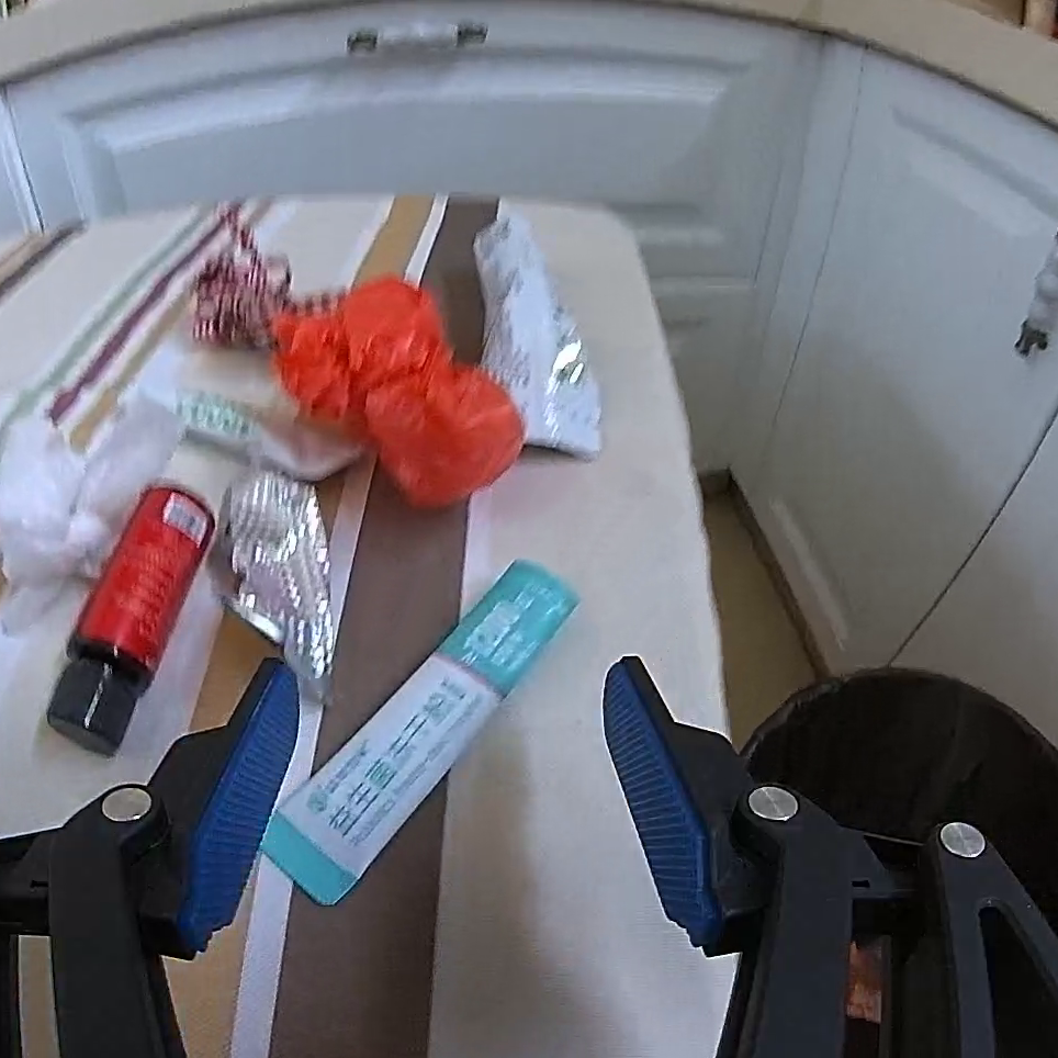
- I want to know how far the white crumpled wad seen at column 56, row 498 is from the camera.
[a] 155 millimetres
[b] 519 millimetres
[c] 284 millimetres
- a
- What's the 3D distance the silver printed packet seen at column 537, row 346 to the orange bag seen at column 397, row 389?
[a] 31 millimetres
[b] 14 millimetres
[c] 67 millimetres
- c
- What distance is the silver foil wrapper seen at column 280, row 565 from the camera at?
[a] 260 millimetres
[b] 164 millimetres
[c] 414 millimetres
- b
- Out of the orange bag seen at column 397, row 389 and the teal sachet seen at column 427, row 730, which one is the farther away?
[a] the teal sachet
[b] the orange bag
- b
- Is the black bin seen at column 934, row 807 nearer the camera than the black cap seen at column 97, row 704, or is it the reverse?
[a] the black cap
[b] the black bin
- a
